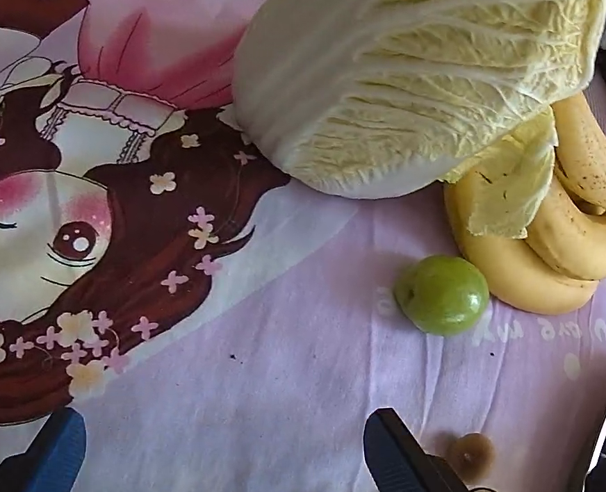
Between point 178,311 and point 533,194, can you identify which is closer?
point 533,194

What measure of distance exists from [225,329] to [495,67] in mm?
146

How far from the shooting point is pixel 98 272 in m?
0.171

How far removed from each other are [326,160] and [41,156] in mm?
138

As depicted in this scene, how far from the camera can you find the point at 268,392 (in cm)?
17.3

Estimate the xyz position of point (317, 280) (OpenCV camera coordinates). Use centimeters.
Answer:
(0.7, 1.6, 20.0)

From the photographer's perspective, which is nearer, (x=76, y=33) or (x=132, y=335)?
(x=132, y=335)

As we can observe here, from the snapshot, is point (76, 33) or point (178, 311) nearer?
point (178, 311)

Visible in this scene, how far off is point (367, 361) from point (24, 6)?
315mm

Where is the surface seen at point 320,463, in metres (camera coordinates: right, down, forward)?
(0.010, 0.093, 0.167)

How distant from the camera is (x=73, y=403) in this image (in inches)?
5.69

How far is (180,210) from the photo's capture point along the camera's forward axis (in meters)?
0.193

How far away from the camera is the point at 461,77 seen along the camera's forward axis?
12.0 centimetres

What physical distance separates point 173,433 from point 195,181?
0.385 feet

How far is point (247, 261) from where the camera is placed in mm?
193

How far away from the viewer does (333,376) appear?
0.184 meters

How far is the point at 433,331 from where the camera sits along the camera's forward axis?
197 mm
